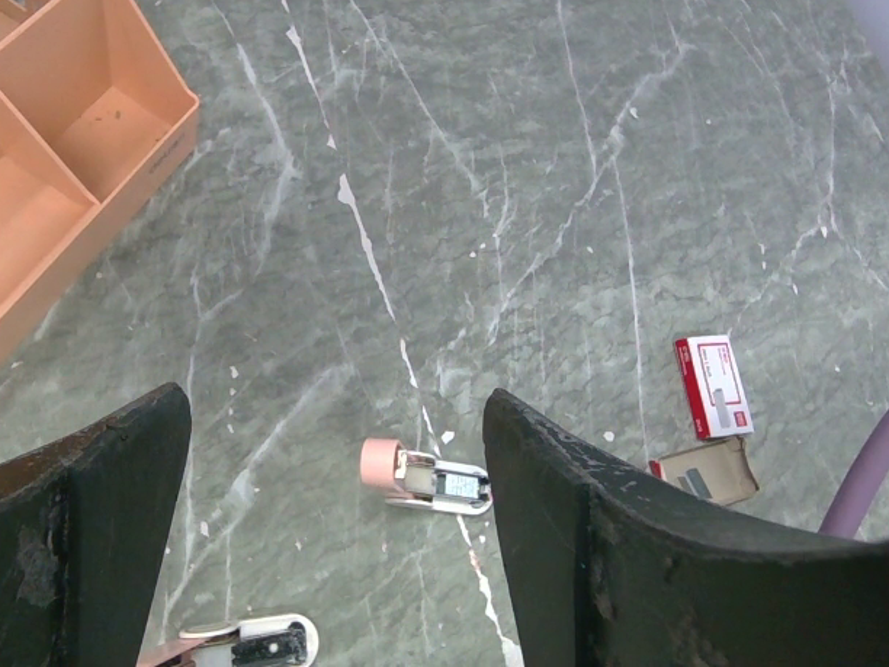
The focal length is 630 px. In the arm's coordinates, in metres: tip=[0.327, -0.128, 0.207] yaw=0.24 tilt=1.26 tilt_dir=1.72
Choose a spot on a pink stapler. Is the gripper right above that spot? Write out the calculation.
Pink stapler: pixel (427, 484)
Spot straight below the gripper: (242, 484)
Gap right in the picture ≈ 0.096 m
Gap up in the picture ≈ 0.002 m
Picture right, in the arm's axes = (cos(yaw), sin(yaw)) = (cos(0.24), sin(0.24)) = (0.971, 0.238)
Picture up, in the arm's axes = (-sin(yaw), cos(yaw)) = (-0.238, 0.971)
Move = gap right × picture right + gap up × picture up = 0.096 × (0.971, 0.238) + 0.002 × (-0.238, 0.971) = (0.093, 0.025) m
New position = tip + move = (0.327, -0.128) + (0.093, 0.025) = (0.420, -0.103) m
Length of the move = √(0.093² + 0.025²) = 0.096 m
Lined up (within 0.02 m)? 0.096 ≥ 0.02, so no
